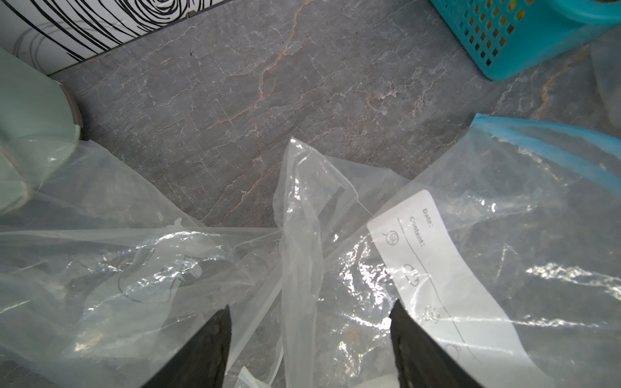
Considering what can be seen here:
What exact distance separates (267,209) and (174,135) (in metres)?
0.152

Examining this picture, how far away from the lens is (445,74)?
258 mm

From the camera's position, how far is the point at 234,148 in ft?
0.853

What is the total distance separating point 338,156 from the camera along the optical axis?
0.247 meters

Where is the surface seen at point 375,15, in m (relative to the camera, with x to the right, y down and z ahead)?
(0.088, -0.223, 0.286)

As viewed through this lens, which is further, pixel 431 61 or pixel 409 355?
pixel 431 61

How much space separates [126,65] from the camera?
0.304m

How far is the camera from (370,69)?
26.8cm

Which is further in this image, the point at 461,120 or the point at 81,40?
the point at 81,40

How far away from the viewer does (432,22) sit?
0.901 feet

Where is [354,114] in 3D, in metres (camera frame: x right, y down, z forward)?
(0.054, -0.090, 0.256)

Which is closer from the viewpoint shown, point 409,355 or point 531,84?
point 409,355

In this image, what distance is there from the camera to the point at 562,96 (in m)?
0.239

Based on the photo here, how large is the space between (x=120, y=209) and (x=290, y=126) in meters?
0.220

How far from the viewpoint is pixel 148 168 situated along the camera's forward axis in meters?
0.264

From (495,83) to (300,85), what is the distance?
0.226 metres

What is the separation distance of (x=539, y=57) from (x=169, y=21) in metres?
0.476

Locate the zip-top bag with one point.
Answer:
(503, 251)
